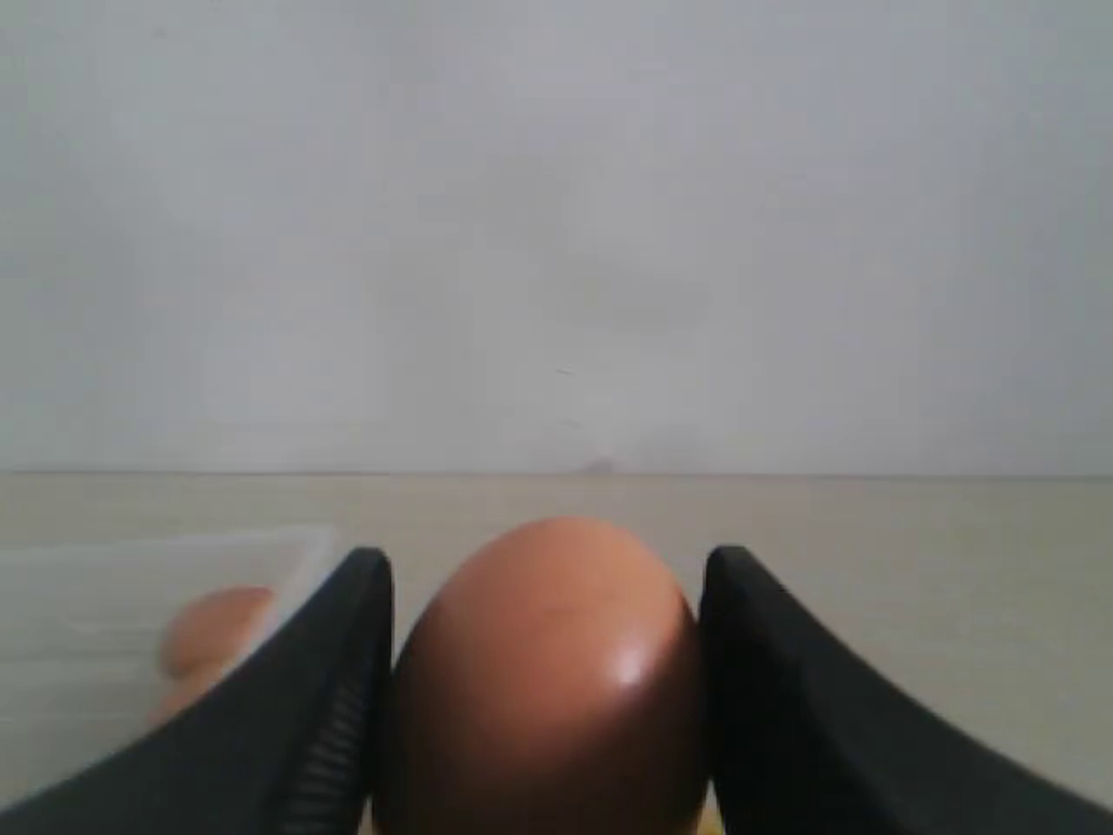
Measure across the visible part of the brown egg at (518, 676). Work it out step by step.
Real size ≈ 3.6 cm
Edge pixels: (395, 676), (699, 676)
Size in pixels = 699 − 395 = 304 px
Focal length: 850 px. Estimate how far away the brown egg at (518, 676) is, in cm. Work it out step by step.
Depth = focal length × real size / size in pixels = 850 × 3.6 / 304 = 10.1 cm
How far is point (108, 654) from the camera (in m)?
0.413
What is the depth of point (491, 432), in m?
0.512
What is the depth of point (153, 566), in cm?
37.8
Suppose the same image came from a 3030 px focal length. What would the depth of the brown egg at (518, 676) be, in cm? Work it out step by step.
Depth = focal length × real size / size in pixels = 3030 × 3.6 / 304 = 35.9 cm
